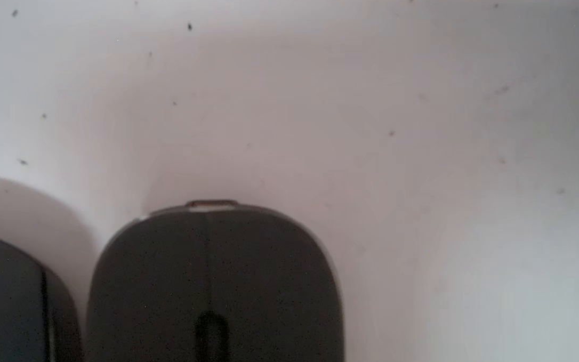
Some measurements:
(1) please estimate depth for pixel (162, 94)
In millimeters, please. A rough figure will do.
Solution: 90
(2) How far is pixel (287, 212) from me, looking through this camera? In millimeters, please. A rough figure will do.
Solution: 98
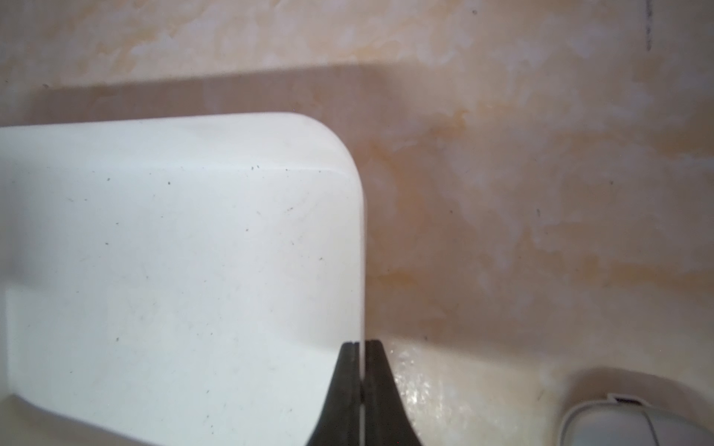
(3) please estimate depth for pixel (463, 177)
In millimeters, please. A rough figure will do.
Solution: 118
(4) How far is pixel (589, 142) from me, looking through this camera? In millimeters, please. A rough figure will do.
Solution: 107
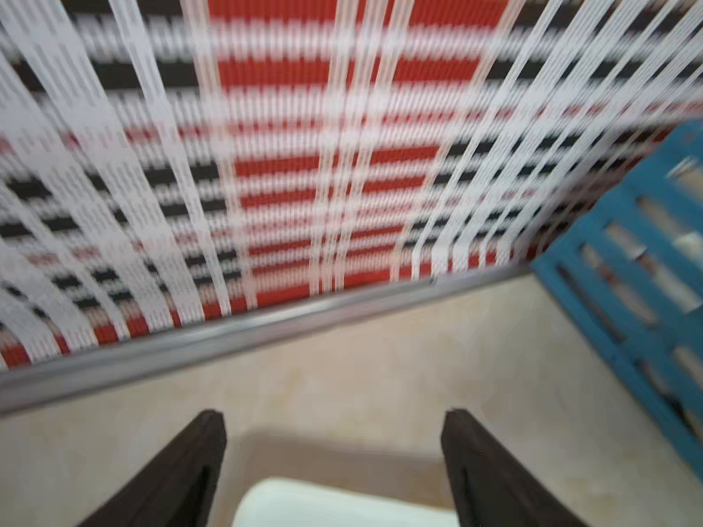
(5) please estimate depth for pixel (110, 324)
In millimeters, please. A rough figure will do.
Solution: 305
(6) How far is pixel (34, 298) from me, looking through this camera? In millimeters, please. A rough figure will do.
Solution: 245
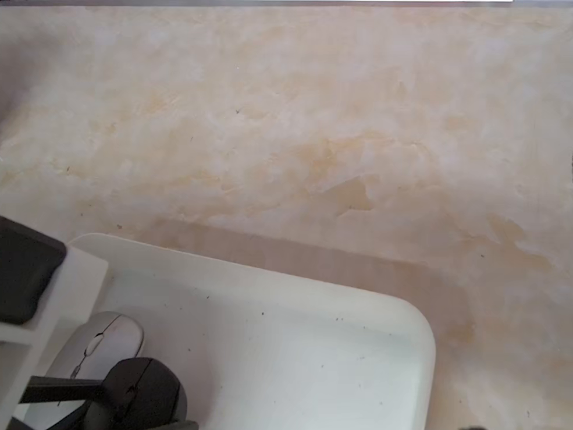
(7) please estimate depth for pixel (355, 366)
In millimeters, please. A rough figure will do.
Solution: 238
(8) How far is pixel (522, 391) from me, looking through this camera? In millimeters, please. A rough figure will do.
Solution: 203
